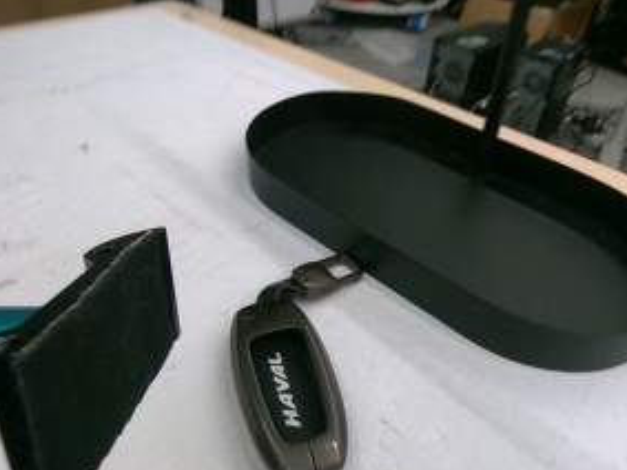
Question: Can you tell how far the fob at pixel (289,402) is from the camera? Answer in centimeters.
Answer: Approximately 19.9 cm

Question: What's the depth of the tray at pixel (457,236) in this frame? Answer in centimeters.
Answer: Approximately 30.7 cm

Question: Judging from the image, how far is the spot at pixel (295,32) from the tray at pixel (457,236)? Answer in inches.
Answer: Approximately 105.3 in

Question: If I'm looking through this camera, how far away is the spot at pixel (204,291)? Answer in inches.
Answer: Approximately 10.5 in

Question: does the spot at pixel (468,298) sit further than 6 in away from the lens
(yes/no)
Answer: Yes

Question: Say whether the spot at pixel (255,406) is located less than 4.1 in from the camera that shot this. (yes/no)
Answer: No

